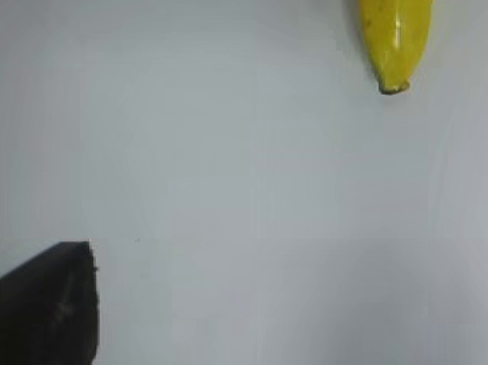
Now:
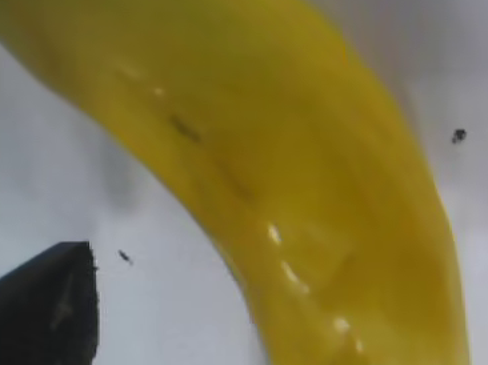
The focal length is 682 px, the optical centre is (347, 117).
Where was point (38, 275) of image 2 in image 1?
on the gripper
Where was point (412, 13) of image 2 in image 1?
out of view
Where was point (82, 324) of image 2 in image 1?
on the gripper
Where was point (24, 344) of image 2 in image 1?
on the gripper
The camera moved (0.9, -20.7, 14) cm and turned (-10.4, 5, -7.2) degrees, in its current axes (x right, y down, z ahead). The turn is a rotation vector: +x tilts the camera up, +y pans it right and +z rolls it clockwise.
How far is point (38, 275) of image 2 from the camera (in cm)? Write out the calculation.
Same point in image 1: it moves with the camera, so can't triangulate
Estimated depth ≈ 10.2 cm
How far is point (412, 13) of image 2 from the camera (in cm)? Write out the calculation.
Same point in image 1: out of view, so can't triangulate
Estimated depth ≈ 12.4 cm
